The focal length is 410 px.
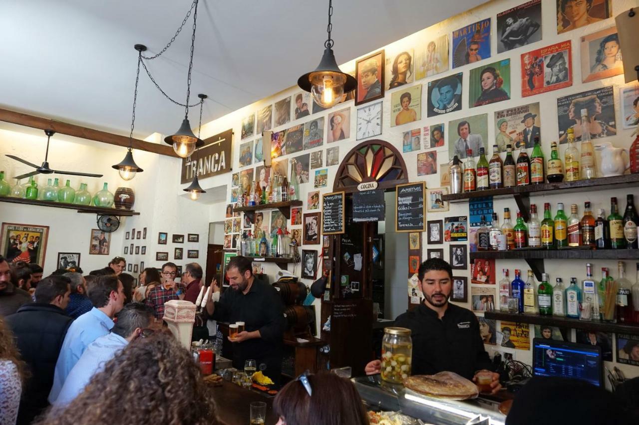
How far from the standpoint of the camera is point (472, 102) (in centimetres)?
375

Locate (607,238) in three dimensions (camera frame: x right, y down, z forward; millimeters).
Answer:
(1930, 172, 2770)

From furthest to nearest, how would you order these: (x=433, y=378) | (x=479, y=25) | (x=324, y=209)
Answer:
(x=324, y=209)
(x=479, y=25)
(x=433, y=378)

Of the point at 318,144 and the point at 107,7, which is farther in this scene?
the point at 318,144

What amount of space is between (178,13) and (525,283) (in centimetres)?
388

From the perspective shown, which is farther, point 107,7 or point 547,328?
point 107,7

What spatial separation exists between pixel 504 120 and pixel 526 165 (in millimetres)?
522

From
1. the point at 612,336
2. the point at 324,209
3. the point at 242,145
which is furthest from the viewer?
the point at 242,145

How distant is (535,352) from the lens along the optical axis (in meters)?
3.05

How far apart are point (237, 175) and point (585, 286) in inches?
195

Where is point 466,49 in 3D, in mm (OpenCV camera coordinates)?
(1373, -1523, 3865)

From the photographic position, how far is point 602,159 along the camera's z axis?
2840mm

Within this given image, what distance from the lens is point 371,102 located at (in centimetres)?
461

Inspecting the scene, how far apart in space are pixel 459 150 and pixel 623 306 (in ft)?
5.68

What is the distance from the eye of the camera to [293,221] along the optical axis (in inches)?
213

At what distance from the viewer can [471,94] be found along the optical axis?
3.77 m

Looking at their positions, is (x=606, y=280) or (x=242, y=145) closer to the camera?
(x=606, y=280)

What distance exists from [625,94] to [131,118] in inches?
266

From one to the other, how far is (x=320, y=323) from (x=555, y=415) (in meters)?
4.15

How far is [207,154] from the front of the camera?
733 cm

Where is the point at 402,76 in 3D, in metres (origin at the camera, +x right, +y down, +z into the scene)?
(0.87, -1.43, 4.36)

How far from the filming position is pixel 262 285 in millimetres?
3971

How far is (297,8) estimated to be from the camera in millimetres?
3760
